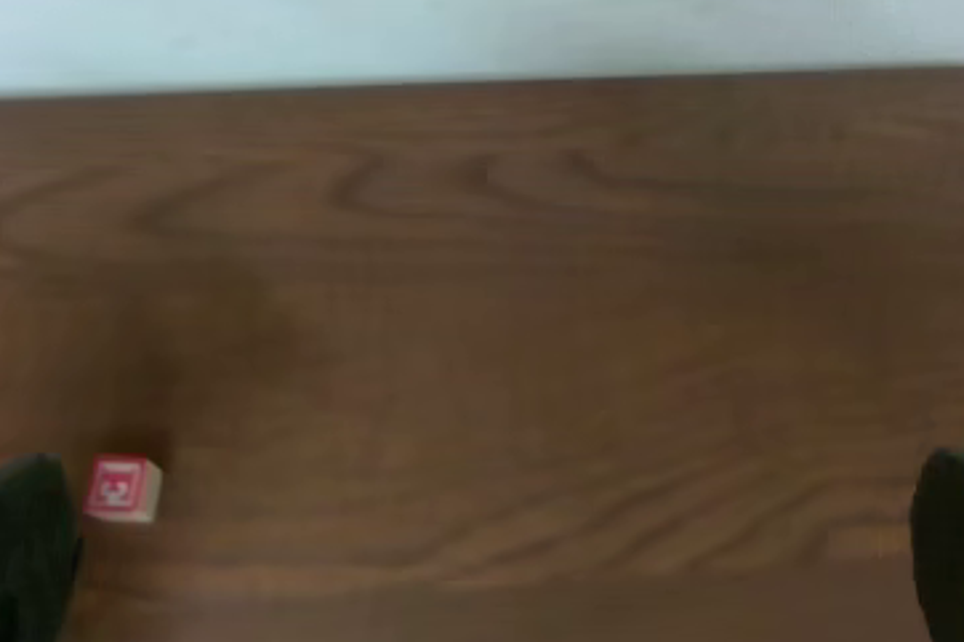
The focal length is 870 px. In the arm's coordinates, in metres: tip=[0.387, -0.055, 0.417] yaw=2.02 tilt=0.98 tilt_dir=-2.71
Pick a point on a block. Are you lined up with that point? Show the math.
Block: at (123, 496)
Where the gripper would land if lowered vertically: below the image
Offset right in the image ≈ -0.187 m
Offset up in the image ≈ 0.090 m
Image right, in the arm's axes = (cos(yaw), sin(yaw)) = (cos(2.02), sin(2.02)) = (-0.434, 0.901)
Image up, in the arm's axes = (-sin(yaw), cos(yaw)) = (-0.901, -0.434)
Move = offset right · image right + offset up · image up = -0.187 · (-0.434, 0.901) + 0.090 · (-0.901, -0.434) = (0.000, -0.208) m
Goal = tip + move = (0.387, -0.055) + (0.000, -0.208) = (0.387, -0.263) m
Length of the move = √(0.000² + (-0.208)²) = 0.208 m
Lined up (within 0.02 m)? 0.208 ≥ 0.02, so no
